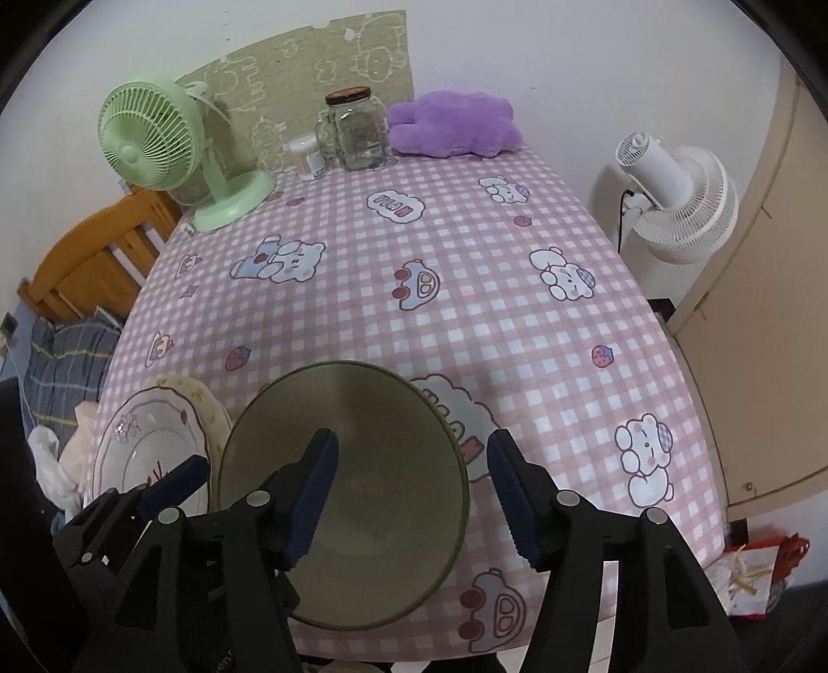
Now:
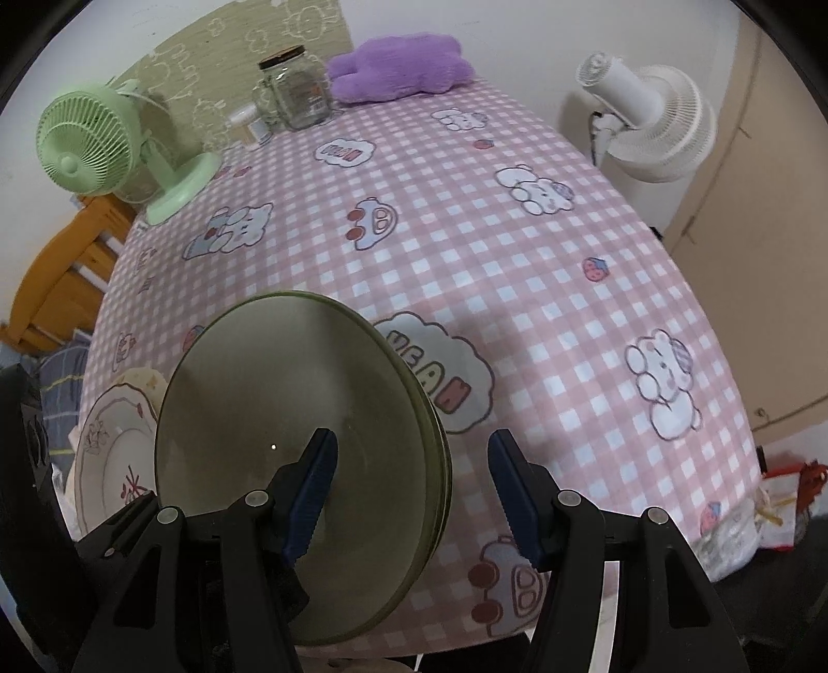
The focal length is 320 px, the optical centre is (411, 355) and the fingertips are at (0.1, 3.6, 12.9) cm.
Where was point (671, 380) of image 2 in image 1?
[652, 458]
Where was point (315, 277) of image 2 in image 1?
[361, 328]
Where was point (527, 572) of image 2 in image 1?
[508, 601]
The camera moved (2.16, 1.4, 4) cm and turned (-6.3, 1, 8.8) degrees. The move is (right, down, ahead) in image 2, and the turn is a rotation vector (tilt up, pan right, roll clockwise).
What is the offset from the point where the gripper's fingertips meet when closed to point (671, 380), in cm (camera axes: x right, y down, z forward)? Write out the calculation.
In image 1: (652, 458)
Lens distortion: too large to triangulate
Depth by eye ≈ 17.1 cm
Right of the camera ≈ 18.6 cm
Down from the camera ≈ 1.8 cm
From the fingertips = (right, down, depth) − fingertips = (18.6, 1.8, 17.1) − (0.1, 3.6, 12.9) = (18.5, -1.8, 4.2) cm
Between the fingers? no
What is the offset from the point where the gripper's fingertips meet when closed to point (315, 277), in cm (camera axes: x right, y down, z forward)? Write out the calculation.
In image 1: (361, 328)
Lens distortion: too large to triangulate
Depth by eye ≈ 25.0 cm
Right of the camera ≈ -7.9 cm
Down from the camera ≈ -6.4 cm
From the fingertips = (right, down, depth) − fingertips = (-7.9, -6.4, 25.0) − (0.1, 3.6, 12.9) = (-8.0, -10.0, 12.1) cm
Between the fingers? no
